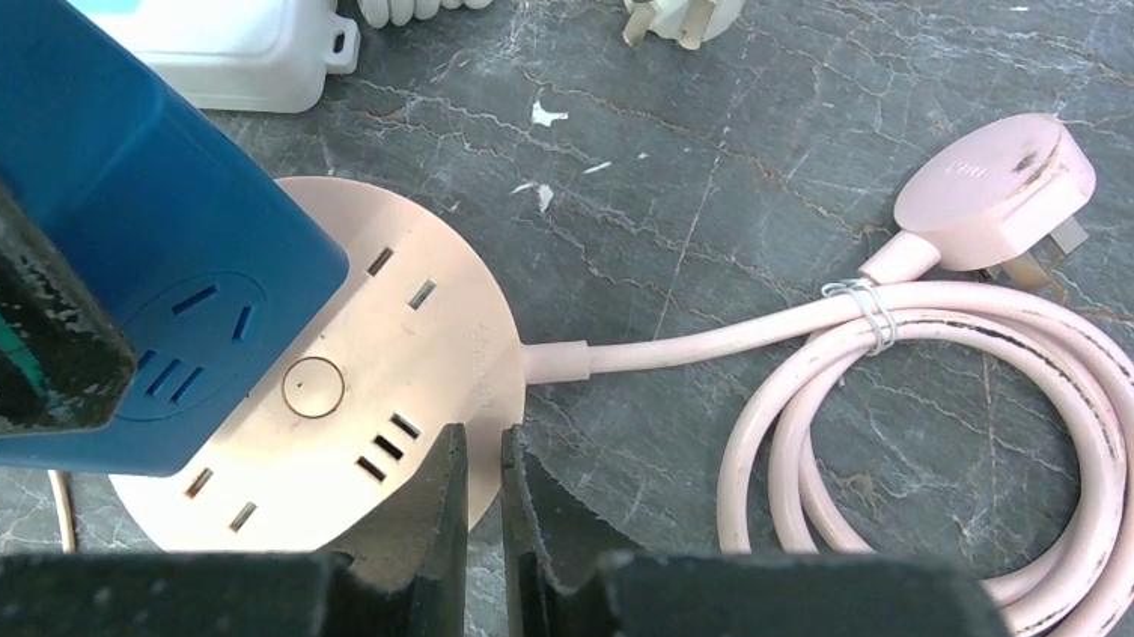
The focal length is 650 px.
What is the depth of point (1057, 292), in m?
0.171
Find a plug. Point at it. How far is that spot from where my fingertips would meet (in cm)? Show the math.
Where the fingertips would meet: at (486, 437), depth ≈ 15.0 cm
Plug: at (996, 195), depth ≈ 15.6 cm
Forward = object depth - fingertip depth = 15.6 - 15.0 = 0.6 cm
Right of the fingertips ≈ 12.3 cm
Down from the fingertips ≈ -5.8 cm
Distance = sqrt(forward^2 + right^2 + down^2) = sqrt(0.6^2 + 12.3^2 + (-5.8)^2) = 13.6 cm
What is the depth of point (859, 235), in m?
0.178
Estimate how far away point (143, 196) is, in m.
0.083
